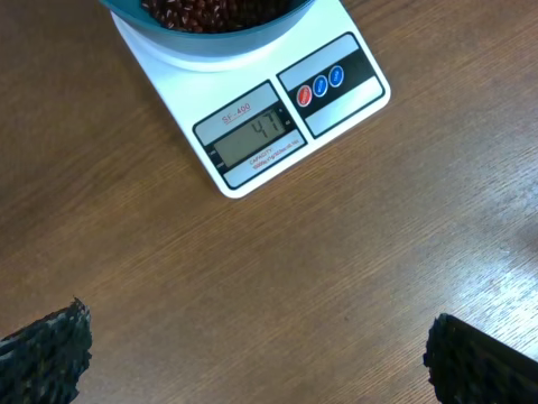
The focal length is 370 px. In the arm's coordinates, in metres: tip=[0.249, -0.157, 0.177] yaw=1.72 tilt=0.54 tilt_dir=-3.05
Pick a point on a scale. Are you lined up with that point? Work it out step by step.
Scale: at (262, 104)
Spot straight below the gripper: (254, 267)
Error right in the image ≈ 0.004 m
Error up in the image ≈ 0.121 m
Image right, in the arm's axes = (cos(yaw), sin(yaw)) = (cos(1.72), sin(1.72)) = (-0.149, 0.989)
Image up, in the arm's axes = (-sin(yaw), cos(yaw)) = (-0.989, -0.149)
Move = error right * image right + error up * image up = 0.004 * (-0.149, 0.989) + 0.121 * (-0.989, -0.149) = (-0.120, -0.014) m
Goal = tip + move = (0.249, -0.157) + (-0.120, -0.014) = (0.129, -0.171) m
Length of the move = sqrt((-0.120)^2 + (-0.014)^2) = 0.121 m
Lined up (within 0.02 m)? 0.121 >= 0.02, so no
